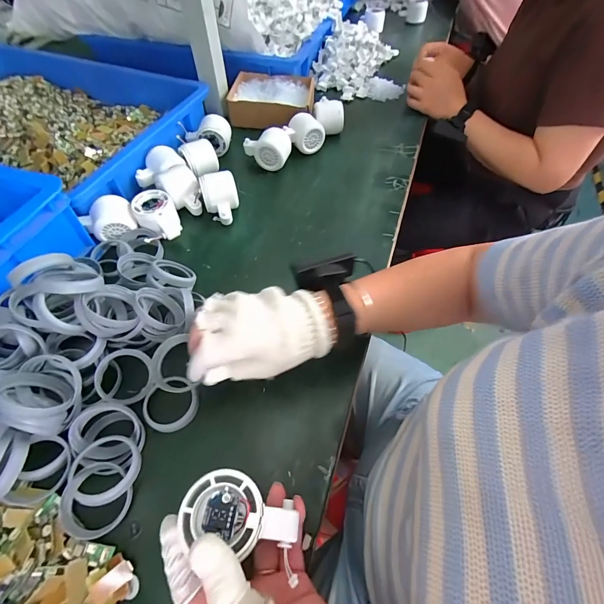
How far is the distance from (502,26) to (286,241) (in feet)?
4.551

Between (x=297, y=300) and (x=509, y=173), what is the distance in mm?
656

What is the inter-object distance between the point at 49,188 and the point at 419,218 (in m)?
0.735

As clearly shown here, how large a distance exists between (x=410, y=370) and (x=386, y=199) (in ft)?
0.968

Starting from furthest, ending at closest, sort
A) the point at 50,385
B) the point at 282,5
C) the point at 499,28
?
the point at 499,28 > the point at 282,5 > the point at 50,385

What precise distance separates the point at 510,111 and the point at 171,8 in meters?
0.753

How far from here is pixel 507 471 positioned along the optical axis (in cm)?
21.1

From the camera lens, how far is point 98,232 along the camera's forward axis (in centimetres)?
46.5

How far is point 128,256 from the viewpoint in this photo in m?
0.444

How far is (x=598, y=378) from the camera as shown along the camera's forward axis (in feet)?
0.582

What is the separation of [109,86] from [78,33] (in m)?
0.236

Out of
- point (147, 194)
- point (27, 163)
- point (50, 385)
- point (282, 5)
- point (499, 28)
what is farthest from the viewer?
point (499, 28)

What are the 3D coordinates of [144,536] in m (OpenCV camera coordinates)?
(-0.142, 0.211, 0.289)

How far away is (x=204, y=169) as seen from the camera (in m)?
0.556

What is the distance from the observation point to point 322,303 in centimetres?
32.4

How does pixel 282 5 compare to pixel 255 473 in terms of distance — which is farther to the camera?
pixel 282 5

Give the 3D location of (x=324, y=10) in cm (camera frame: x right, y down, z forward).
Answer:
(6.1, -78.3, 86.4)

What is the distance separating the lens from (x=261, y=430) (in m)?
0.347

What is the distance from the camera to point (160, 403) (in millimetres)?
352

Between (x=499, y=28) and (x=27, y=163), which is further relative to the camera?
(x=499, y=28)

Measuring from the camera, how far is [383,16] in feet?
3.588

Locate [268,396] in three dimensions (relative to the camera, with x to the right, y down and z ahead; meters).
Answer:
(-0.038, 0.108, 0.364)

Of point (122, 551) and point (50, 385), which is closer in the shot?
point (122, 551)
